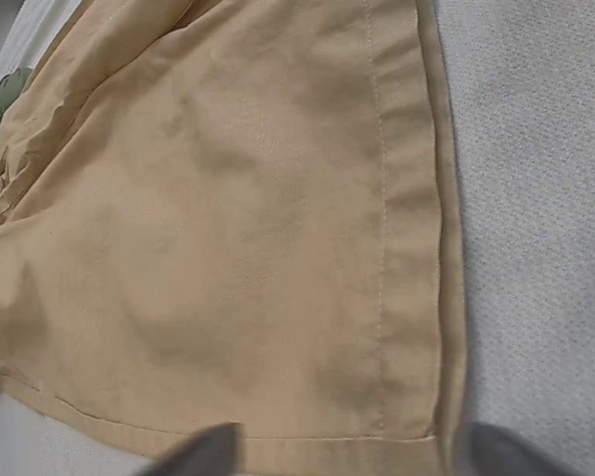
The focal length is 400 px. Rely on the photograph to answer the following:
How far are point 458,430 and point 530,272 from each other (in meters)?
0.047

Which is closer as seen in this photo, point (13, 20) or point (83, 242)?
point (83, 242)

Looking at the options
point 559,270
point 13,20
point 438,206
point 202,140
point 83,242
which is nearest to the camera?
point 559,270

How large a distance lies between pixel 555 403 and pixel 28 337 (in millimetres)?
316

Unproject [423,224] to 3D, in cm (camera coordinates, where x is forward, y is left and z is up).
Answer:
(11.5, -3.7, 0.4)

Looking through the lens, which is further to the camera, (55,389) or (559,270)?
(55,389)

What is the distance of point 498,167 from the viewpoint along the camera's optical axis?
0.105 meters

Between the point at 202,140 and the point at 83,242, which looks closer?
the point at 202,140

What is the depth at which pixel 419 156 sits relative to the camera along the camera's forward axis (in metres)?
0.120

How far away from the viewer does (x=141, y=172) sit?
233 millimetres

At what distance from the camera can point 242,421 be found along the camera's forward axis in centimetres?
14.3

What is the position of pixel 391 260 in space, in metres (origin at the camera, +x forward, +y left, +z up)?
(0.120, -0.029, -0.007)

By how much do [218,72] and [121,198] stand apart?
98 mm

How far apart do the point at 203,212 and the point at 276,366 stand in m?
0.082

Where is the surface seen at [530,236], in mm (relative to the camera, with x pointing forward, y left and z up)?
(96, -62, 0)

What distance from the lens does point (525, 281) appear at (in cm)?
9.5

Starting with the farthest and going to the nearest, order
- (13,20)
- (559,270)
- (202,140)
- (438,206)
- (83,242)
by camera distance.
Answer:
(13,20) > (83,242) > (202,140) > (438,206) > (559,270)

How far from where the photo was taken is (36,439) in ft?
0.844

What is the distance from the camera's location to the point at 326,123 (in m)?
0.149

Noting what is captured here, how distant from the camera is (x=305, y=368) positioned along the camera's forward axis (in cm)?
13.2

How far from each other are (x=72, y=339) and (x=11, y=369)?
0.125 meters

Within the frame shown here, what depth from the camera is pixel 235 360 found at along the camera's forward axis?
15.2cm
